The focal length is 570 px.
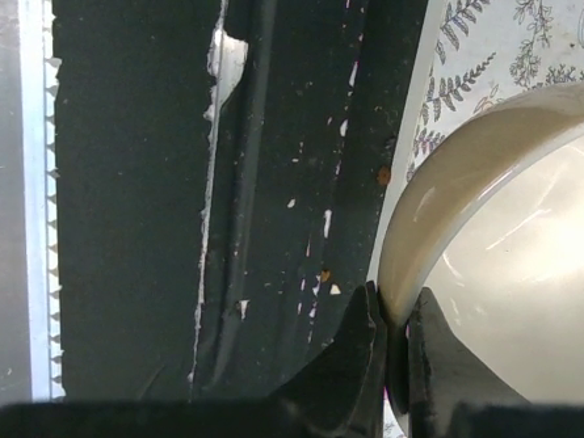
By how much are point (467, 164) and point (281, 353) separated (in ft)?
0.700

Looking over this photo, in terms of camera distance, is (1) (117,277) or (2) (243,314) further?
(2) (243,314)

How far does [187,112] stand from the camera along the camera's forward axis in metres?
0.245

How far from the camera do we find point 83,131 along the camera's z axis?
239 millimetres

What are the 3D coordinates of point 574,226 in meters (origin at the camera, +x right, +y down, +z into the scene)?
(0.090, 0.002, 0.168)

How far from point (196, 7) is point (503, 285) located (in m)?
0.156

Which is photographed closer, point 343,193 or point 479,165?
point 479,165

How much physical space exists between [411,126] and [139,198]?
0.421ft

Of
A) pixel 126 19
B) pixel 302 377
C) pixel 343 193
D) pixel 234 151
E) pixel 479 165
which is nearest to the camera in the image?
pixel 302 377

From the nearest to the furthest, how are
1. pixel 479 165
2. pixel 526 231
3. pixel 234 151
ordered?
pixel 479 165, pixel 526 231, pixel 234 151

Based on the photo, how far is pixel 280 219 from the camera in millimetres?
277

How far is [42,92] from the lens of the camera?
0.231 m

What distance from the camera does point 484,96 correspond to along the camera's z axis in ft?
0.907

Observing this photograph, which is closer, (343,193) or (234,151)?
(234,151)

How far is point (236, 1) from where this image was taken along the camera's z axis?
0.763 ft

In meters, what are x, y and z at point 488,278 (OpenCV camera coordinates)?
(0.062, 0.019, 0.173)

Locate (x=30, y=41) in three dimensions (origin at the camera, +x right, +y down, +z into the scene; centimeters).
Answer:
(-9.1, -6.3, 22.3)

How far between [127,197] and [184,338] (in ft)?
0.256

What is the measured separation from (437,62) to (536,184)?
0.394 ft

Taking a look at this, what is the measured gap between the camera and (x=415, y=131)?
0.276 m

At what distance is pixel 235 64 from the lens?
9.54 inches

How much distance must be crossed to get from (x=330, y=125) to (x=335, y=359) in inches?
7.23

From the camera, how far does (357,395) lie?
75mm
